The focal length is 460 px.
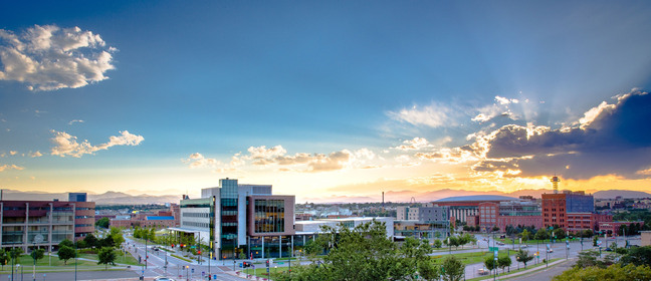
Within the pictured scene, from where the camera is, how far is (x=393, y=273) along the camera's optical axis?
35.6 metres

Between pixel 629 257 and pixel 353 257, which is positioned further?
pixel 629 257

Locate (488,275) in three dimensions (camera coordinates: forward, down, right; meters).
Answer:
(75.94, 22.31, 26.96)

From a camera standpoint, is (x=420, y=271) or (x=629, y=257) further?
(x=629, y=257)

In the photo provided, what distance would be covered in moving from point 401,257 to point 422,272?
13.3 metres

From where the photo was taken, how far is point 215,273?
7606 cm

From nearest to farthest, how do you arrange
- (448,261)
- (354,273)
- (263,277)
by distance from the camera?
(354,273)
(448,261)
(263,277)

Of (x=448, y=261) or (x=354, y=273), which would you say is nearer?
(x=354, y=273)

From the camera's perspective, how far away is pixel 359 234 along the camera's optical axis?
38.4 metres

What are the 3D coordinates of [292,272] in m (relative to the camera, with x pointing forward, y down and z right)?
(47.62, 13.68, -3.38)

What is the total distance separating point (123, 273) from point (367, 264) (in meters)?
51.7

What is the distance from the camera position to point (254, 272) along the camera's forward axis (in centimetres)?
7306

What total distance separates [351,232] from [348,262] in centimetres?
272

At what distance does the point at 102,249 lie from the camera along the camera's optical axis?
253 feet

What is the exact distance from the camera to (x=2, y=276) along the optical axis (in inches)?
2625

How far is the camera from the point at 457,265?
57.1 meters

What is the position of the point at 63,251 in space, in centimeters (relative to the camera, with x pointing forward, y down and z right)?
(7944, 1918, -4521)

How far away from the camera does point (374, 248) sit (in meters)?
37.0

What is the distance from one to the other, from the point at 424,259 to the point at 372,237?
15.4 ft

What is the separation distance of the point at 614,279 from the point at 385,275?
64.0 ft

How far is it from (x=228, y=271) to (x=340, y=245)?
46062mm

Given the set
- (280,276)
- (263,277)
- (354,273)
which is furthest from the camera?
(263,277)
